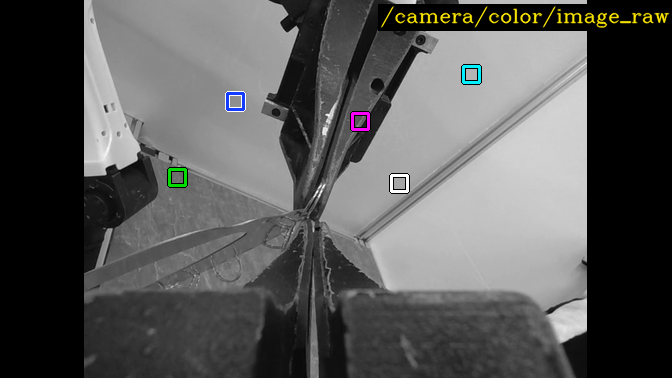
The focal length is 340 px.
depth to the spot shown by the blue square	0.694 meters.
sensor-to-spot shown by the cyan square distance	0.797 meters.
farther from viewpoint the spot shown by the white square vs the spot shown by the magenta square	The spot shown by the white square.
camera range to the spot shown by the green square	0.650 meters.
